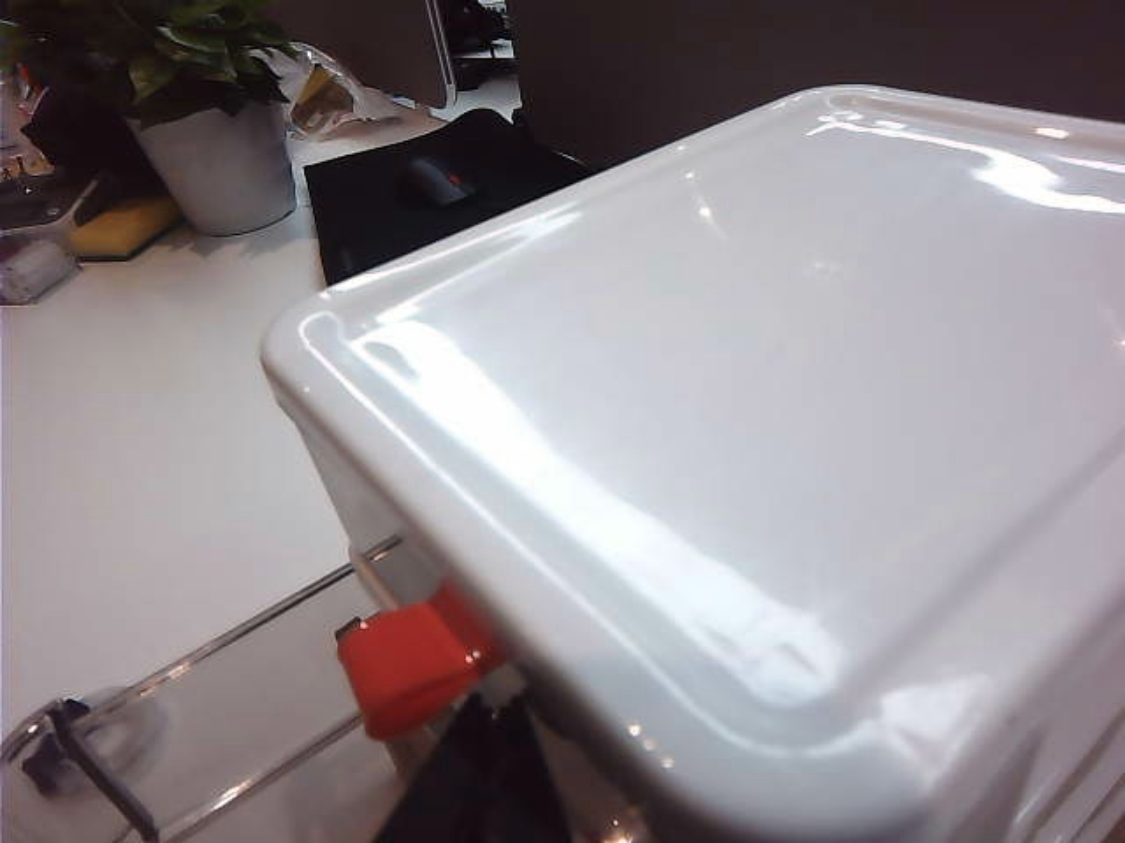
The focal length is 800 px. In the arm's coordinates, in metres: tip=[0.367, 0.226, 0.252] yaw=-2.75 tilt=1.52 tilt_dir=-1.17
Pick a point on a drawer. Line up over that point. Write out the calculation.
Drawer: at (791, 389)
Spot straight below the gripper: (497, 729)
Offset right in the image ≈ 0.041 m
Offset up in the image ≈ 0.040 m
Image right, in the arm's axes = (cos(yaw), sin(yaw)) = (cos(-2.75), sin(-2.75)) = (-0.924, -0.382)
Image up, in the arm's axes = (-sin(yaw), cos(yaw)) = (0.382, -0.924)
Move = offset right × image right + offset up × image up = 0.041 × (-0.924, -0.382) + 0.040 × (0.382, -0.924) = (-0.023, -0.053) m
New position = tip + move = (0.367, 0.226) + (-0.023, -0.053) = (0.344, 0.173) m
Length of the move = √((-0.023)² + (-0.053)²) = 0.058 m
Lined up before the move (within 0.02 m)? 0.058 ≥ 0.02, so no
